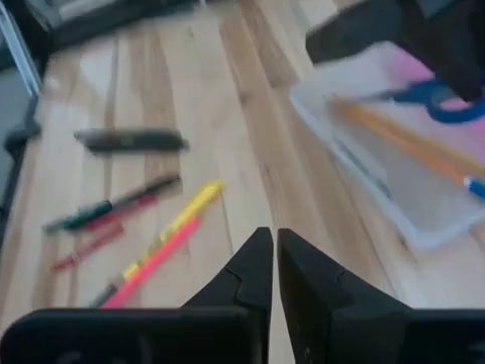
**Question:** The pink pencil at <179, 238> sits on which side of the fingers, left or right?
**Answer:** Looks like left.

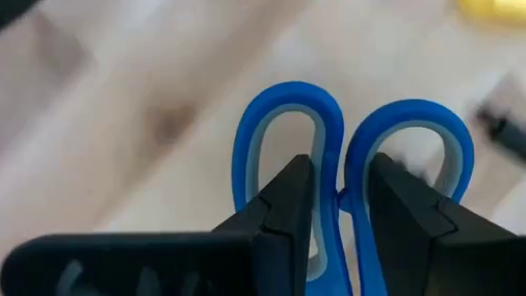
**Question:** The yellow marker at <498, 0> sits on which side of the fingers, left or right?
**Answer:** Looks like right.

